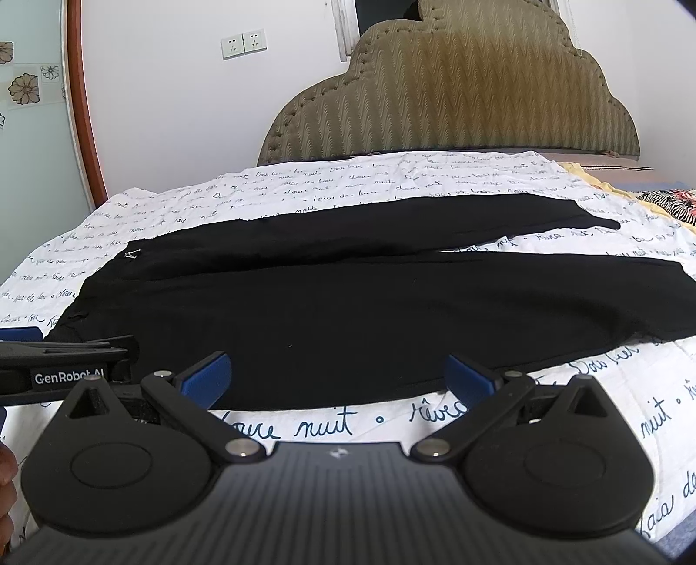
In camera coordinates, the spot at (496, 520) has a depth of 0.036 metres.
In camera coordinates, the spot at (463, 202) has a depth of 0.454 metres.
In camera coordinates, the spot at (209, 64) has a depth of 0.952 metres.
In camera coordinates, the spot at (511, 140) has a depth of 1.146 metres.
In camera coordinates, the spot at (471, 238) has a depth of 0.355 metres.
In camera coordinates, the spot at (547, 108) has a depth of 1.073 metres.
